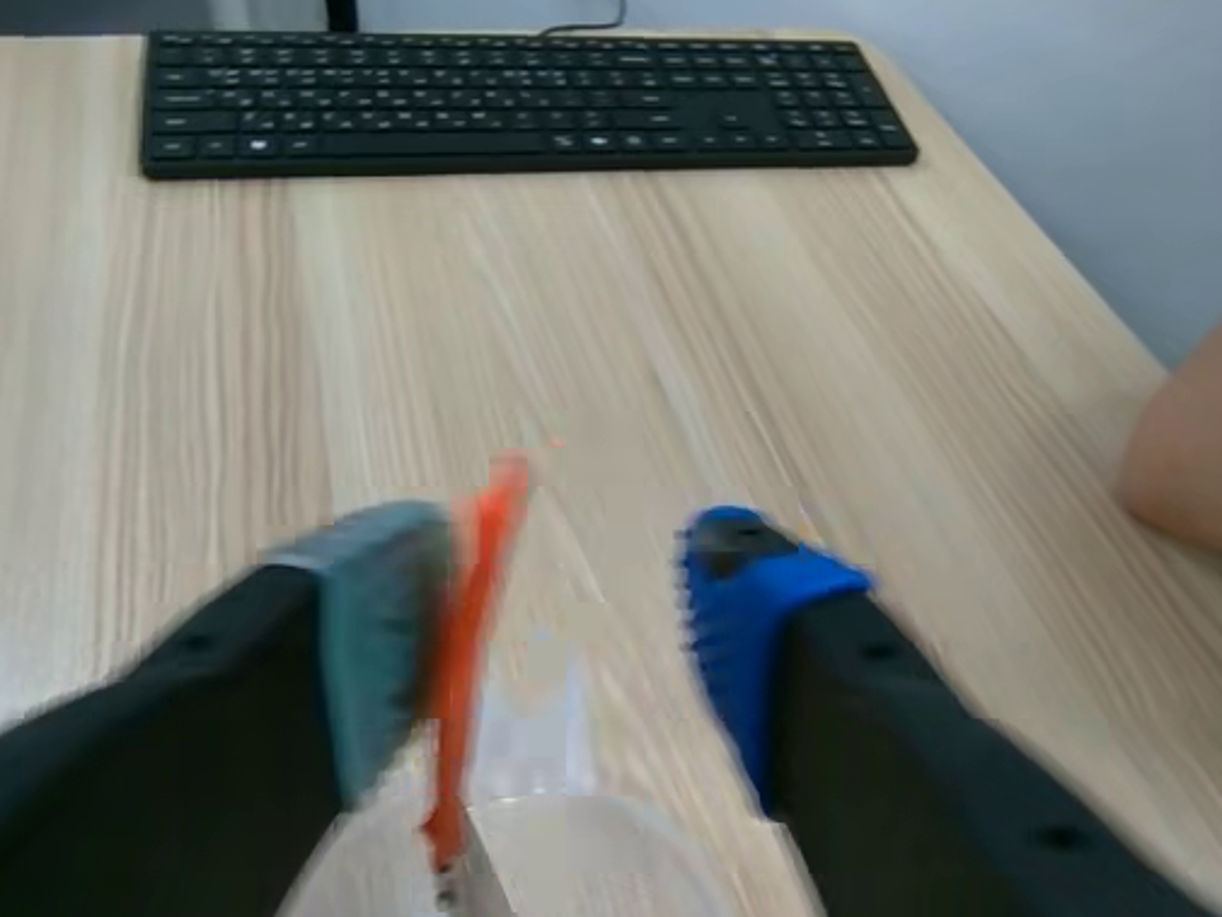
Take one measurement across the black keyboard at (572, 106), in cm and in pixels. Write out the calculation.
Physical size ~ 41.1 cm
Edge pixels: (143, 106), (891, 106)
Size in pixels = 891 - 143 = 748 px
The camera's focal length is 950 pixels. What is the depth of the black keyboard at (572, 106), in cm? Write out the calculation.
Depth = focal length * physical size / size in pixels = 950 * 41.1 / 748 = 52.2 cm
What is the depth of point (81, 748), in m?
0.068
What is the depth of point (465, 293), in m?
0.430
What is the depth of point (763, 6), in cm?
66.4
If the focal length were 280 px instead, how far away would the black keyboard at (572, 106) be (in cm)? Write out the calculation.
Depth = focal length * physical size / size in pixels = 280 * 41.1 / 748 = 15.4 cm
